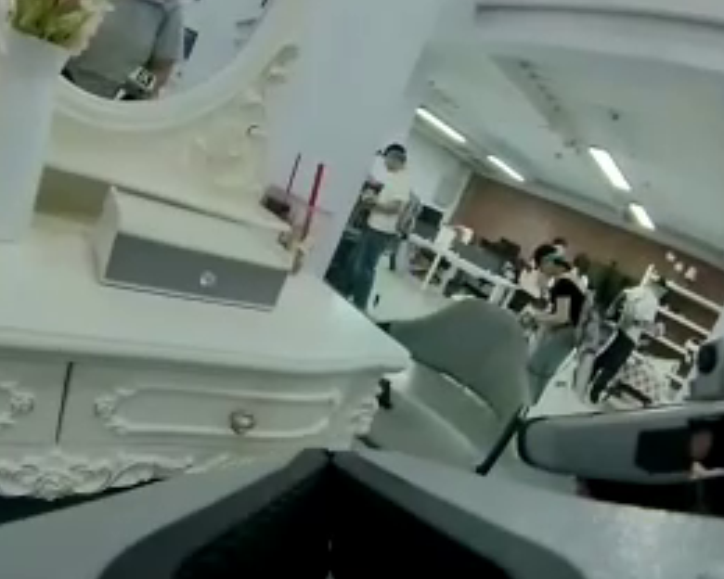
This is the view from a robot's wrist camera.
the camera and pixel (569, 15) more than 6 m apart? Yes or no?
No.
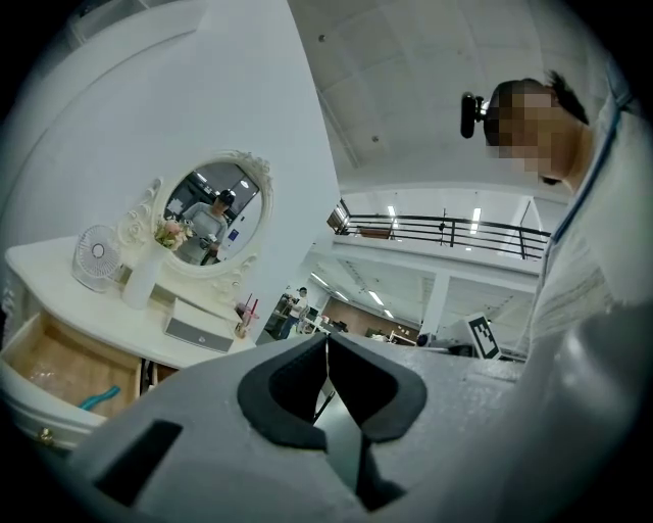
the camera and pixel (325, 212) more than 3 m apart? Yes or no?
No.
